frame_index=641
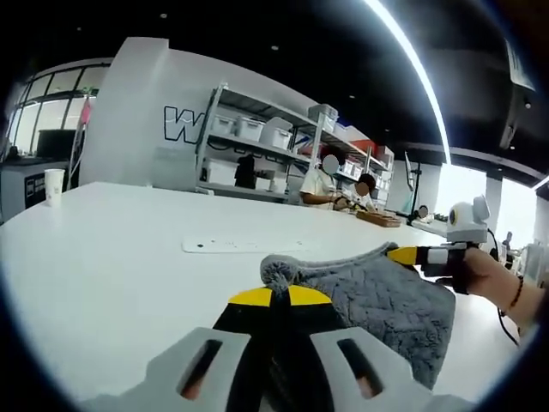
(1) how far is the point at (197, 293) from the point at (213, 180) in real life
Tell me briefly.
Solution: Best guess: 2.00 m.
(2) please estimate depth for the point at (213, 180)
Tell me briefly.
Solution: Estimated at 2.02 m.
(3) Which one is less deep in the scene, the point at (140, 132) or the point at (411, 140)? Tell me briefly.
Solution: Going with the point at (140, 132).
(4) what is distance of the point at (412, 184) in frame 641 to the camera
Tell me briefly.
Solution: About 1.61 m.
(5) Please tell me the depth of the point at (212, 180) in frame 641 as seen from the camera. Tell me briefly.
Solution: It's roughly 2.00 m from the lens.
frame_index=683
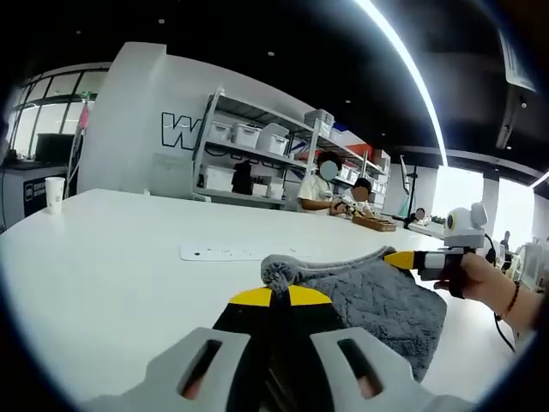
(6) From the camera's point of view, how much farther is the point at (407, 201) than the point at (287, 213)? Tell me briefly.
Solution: I'd say 0.66 m.
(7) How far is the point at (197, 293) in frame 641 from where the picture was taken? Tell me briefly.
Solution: That's 0.17 m.
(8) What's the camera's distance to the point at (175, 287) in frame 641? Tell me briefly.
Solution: 0.16 m from the camera.
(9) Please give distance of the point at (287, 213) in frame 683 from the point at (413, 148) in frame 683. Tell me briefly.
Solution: About 5.09 m.
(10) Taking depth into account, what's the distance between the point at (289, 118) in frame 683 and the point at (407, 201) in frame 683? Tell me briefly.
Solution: My estimate is 1.85 m.
